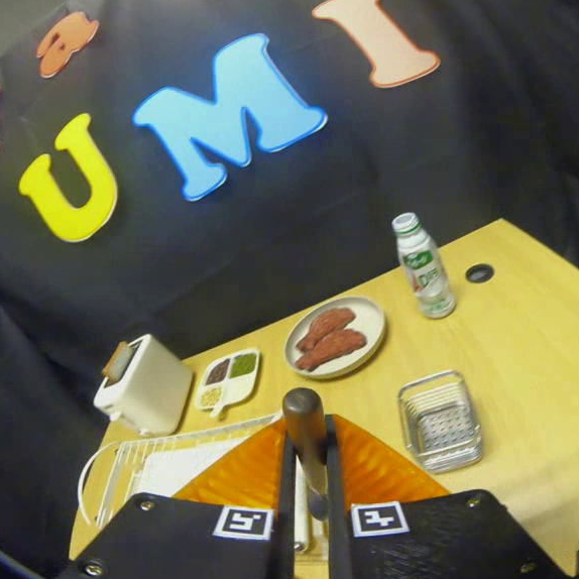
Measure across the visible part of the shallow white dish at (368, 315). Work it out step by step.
Actual size ≈ 19.9 cm
Edges: (287, 363), (383, 314)
Size in the image = √((383 - 287)² + (363 - 314)²) = 108 px
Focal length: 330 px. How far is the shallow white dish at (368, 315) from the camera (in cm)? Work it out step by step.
Depth = focal length × actual size / size in the image = 330 × 19.9 / 108 = 60.8 cm
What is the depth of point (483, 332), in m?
0.44
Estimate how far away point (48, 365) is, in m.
0.80
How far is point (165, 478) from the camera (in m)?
0.45
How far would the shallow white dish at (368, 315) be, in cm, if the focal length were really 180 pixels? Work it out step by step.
Depth = focal length × actual size / size in the image = 180 × 19.9 / 108 = 33.2 cm
